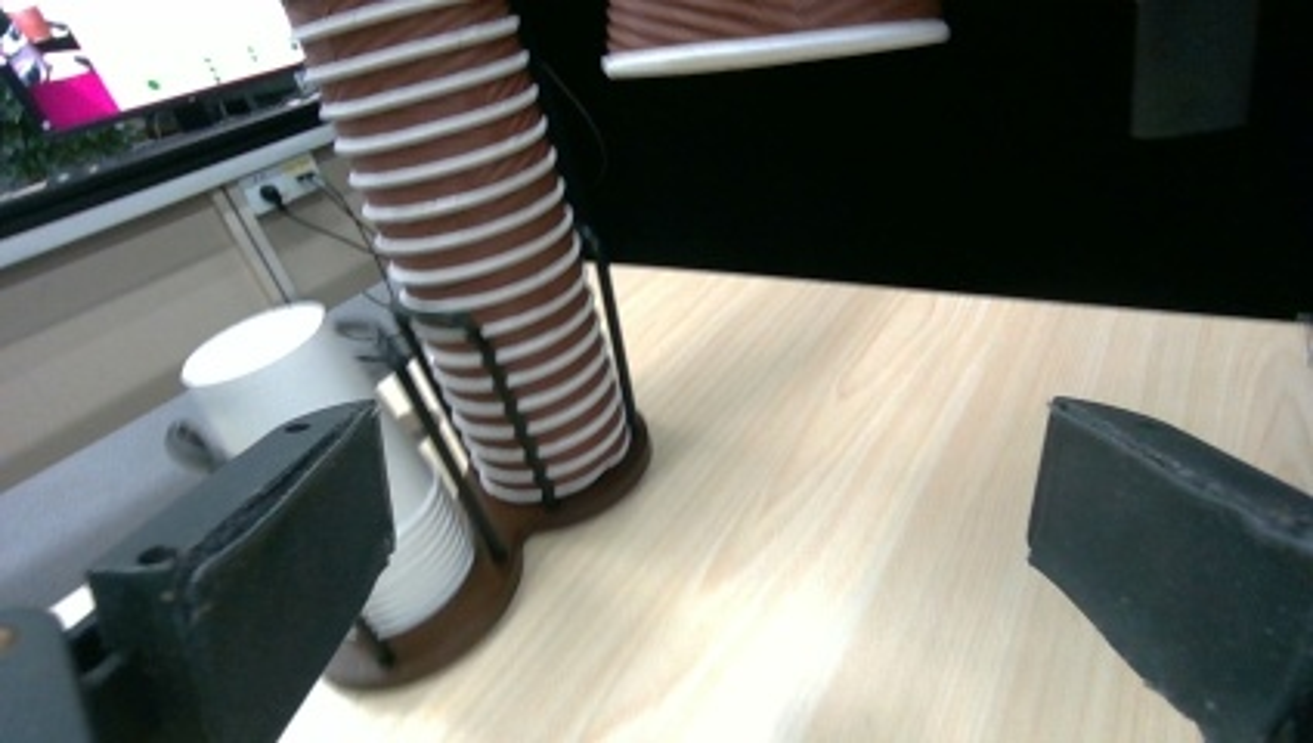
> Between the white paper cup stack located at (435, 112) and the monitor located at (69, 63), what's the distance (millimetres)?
around 1703 mm
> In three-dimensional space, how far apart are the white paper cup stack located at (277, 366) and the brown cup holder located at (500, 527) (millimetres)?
around 141 mm
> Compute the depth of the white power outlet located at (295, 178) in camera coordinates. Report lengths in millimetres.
around 1436 mm
